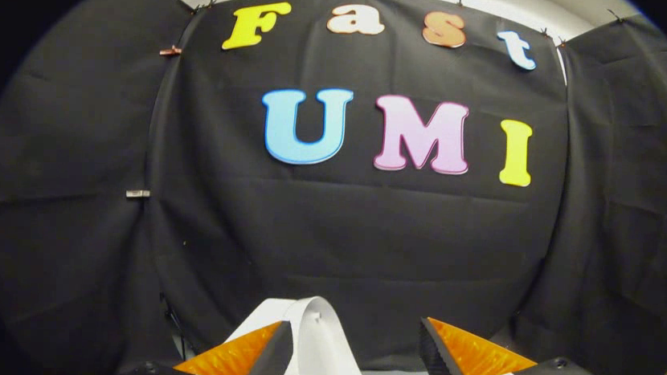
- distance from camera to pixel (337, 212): 87.6 centimetres
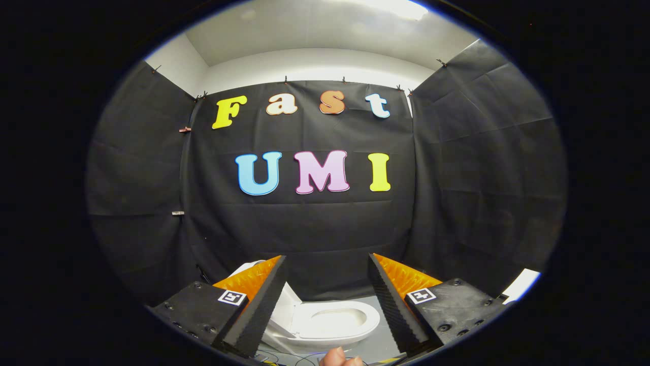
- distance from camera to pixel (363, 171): 110.4 centimetres
